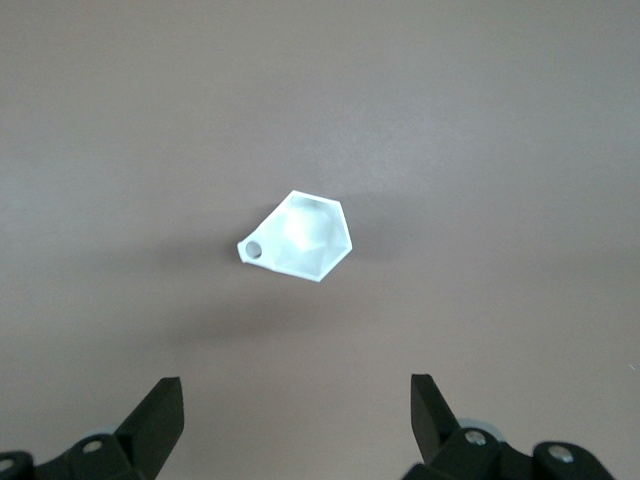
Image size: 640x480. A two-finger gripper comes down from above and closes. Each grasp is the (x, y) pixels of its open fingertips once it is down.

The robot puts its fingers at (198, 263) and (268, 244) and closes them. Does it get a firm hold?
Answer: No

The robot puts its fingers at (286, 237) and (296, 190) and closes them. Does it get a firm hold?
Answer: No

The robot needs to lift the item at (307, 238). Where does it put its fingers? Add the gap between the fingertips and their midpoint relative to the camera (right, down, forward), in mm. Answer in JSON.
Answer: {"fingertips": [[273, 200], [277, 281]], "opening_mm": 84, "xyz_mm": [-48, 0, 399]}

